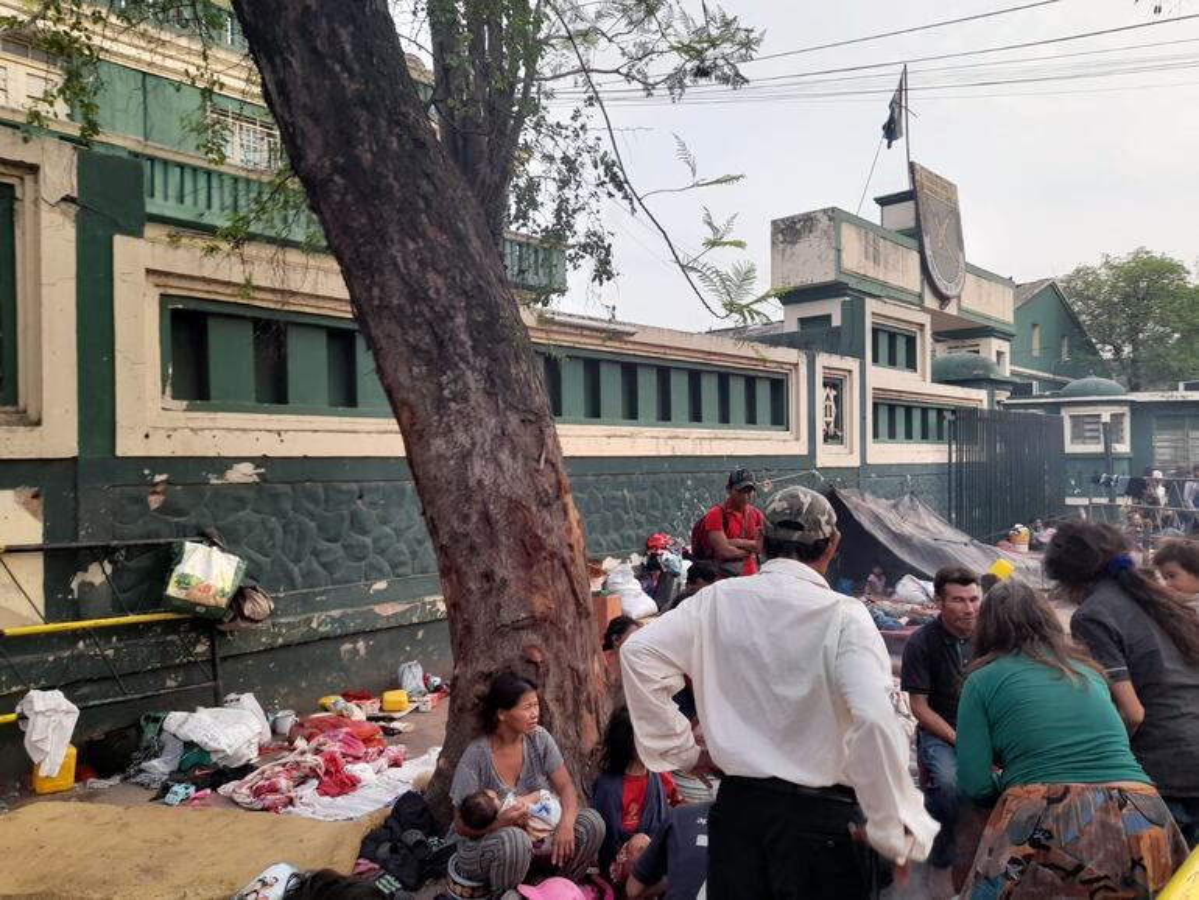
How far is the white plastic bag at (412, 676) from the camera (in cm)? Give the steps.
Endpoints: (414, 659), (414, 698)
True size ≈ 29.2 cm
Size in pixels = 698 - 659 = 39 px
Focal length ≈ 870 px
Depth = focal length × true size / size in pixels = 870 × 29.2 / 39 = 651.4 cm
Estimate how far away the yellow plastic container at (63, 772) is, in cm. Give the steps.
Endpoints: (31, 788), (77, 760)
True size ≈ 29.7 cm
Size in pixels = √((77 - 31)² + (788 - 760)²) = 54 px
Depth = focal length × true size / size in pixels = 870 × 29.7 / 54 = 478.5 cm
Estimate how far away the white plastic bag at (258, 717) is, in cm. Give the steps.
Endpoints: (226, 696), (270, 741)
True size ≈ 39.7 cm
Size in pixels = √((270 - 226)² + (741 - 696)²) = 63 px
Depth = focal length × true size / size in pixels = 870 × 39.7 / 63 = 548.2 cm
